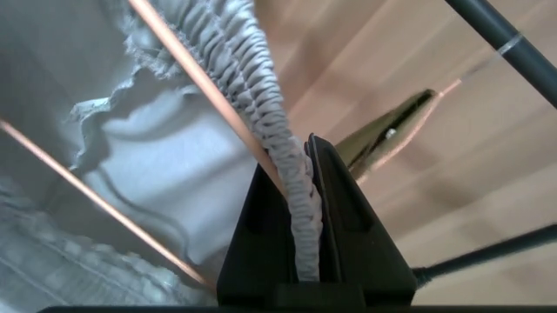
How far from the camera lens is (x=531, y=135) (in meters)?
0.547

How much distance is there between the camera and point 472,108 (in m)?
0.537

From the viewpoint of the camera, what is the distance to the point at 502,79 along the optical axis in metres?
0.488

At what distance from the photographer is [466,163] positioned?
2.078 ft

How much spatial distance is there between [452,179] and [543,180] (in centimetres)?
17.3

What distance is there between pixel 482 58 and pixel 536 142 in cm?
22.7

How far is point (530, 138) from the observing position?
55.3cm

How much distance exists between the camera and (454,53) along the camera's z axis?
1.623 feet

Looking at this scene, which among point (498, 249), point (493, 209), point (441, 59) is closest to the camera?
point (498, 249)

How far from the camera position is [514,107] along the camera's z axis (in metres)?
0.513

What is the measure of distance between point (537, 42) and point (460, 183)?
341mm

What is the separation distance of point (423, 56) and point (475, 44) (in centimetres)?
8.0

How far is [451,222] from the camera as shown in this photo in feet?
2.533

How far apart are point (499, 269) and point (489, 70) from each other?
67.1 centimetres

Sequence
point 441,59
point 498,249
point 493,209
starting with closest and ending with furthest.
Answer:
point 498,249
point 441,59
point 493,209

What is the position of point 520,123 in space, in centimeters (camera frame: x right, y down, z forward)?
(46.4, -6.1, 53.3)

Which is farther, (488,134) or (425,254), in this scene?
(425,254)

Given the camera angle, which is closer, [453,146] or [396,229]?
[453,146]

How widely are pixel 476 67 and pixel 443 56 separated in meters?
0.058

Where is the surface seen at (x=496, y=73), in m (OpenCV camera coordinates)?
(0.381, -0.144, 0.487)

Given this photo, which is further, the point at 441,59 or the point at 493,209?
the point at 493,209

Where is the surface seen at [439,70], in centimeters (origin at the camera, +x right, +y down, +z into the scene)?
(30.2, -15.9, 52.2)

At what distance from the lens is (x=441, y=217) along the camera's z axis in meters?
0.772
